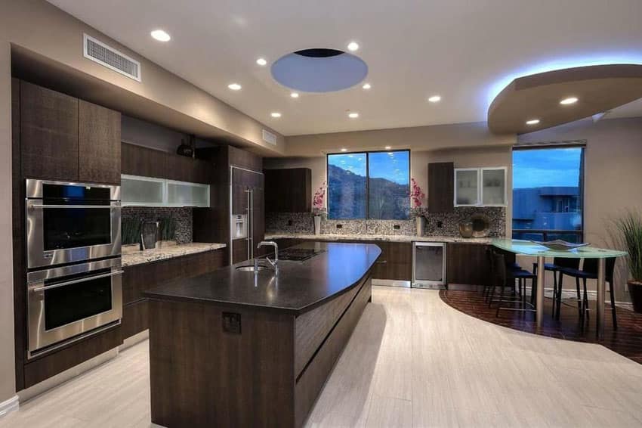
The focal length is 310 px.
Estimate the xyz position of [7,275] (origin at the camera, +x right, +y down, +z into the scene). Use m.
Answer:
(-2.12, 0.42, 2.10)

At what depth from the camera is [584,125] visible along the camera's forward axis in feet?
17.3

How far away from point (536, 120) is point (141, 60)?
5093 mm

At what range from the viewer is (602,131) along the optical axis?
5.19 m

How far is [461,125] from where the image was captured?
5.57m

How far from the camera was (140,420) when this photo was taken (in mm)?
2070

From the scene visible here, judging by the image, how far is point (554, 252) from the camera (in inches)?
142

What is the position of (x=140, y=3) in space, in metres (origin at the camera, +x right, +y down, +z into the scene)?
(-1.32, -1.53, 2.27)

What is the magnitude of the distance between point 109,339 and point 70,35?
8.52ft

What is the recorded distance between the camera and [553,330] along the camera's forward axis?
3643mm

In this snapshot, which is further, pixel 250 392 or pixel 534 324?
pixel 534 324

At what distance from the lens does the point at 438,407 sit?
7.29 ft

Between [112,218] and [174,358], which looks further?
[112,218]

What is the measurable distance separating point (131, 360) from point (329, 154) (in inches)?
203

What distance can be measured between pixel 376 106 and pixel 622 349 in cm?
399

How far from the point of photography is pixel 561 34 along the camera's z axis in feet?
8.73

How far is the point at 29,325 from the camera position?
89.3 inches

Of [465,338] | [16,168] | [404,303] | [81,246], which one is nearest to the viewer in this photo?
[16,168]

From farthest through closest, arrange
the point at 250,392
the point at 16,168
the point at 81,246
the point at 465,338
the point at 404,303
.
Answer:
the point at 404,303 → the point at 465,338 → the point at 81,246 → the point at 16,168 → the point at 250,392

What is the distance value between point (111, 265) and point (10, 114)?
1402 millimetres

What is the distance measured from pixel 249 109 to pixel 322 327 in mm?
3553

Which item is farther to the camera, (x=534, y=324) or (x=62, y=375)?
(x=534, y=324)

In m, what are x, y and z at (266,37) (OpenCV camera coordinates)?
(-0.47, -1.55, 2.73)
